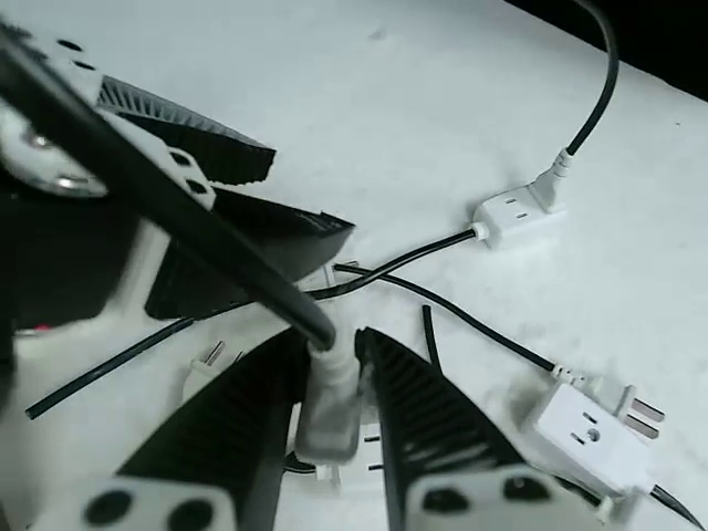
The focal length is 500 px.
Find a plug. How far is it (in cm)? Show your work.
Location: (586, 443)
Edges: (571, 477), (616, 417)
Span in the image = √((616 − 571)² + (477 − 417)²) = 75 px
True span ≈ 3.3 cm
Distance = focal length × true span / span in the image = 500 × 3.3 / 75 = 22.0 cm
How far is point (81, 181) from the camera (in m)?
0.081
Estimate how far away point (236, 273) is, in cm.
7.4
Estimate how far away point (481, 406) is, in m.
0.245
